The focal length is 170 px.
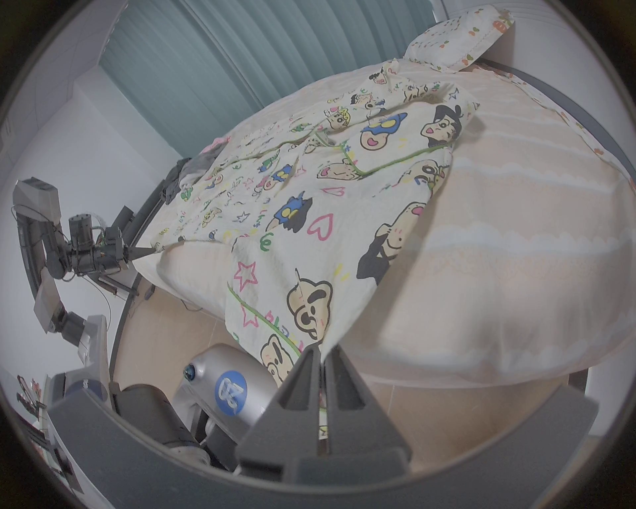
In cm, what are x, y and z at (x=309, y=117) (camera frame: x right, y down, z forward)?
(-1.9, -31.2, 32.4)

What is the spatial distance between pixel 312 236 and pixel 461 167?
0.467 feet

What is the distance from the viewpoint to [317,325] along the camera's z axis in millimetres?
94

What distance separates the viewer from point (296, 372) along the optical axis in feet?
0.203

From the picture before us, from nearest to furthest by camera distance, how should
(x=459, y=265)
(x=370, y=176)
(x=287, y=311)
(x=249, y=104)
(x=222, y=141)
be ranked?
(x=459, y=265) → (x=287, y=311) → (x=370, y=176) → (x=222, y=141) → (x=249, y=104)

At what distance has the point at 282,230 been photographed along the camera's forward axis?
14.5 centimetres

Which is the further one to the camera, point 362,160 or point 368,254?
point 362,160

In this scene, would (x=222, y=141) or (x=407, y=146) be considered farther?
(x=222, y=141)

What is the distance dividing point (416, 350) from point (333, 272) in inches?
2.63

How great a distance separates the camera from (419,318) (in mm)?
83

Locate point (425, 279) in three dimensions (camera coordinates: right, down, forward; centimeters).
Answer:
(6.2, 1.4, 8.8)

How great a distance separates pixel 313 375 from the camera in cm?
6.1

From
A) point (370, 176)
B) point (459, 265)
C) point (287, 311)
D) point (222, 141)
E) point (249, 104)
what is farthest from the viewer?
point (249, 104)

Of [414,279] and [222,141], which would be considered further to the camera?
[222,141]

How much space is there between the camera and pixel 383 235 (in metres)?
0.096

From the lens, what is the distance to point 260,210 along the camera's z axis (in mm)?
193

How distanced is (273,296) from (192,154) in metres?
2.886

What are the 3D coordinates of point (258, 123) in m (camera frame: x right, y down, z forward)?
(-0.282, -0.627, 0.672)

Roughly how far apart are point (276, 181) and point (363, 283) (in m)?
0.184

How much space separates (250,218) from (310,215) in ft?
0.313

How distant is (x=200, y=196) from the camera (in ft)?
1.142

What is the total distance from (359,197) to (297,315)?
9.6cm

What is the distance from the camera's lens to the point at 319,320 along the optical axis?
94mm
